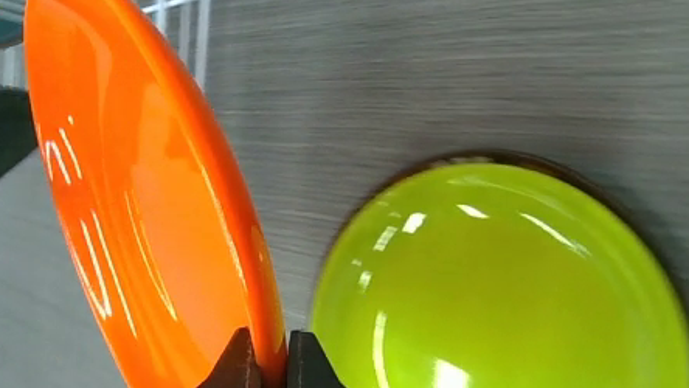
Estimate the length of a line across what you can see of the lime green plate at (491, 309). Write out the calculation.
Physical span ≈ 14.0 cm
Opposite edges: (317, 293), (685, 318)
Span in the image = √((685 − 317)² + (318 − 293)²) = 369 px
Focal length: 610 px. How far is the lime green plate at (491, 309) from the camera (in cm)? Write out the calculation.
Distance from the camera = focal length × physical span ÷ span in the image = 610 × 14.0 ÷ 369 = 23.1 cm
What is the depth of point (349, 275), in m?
0.27
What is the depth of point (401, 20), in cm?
27.0
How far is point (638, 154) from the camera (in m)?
0.21
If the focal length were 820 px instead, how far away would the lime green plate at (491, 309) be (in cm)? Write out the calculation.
Distance from the camera = focal length × physical span ÷ span in the image = 820 × 14.0 ÷ 369 = 31.1 cm
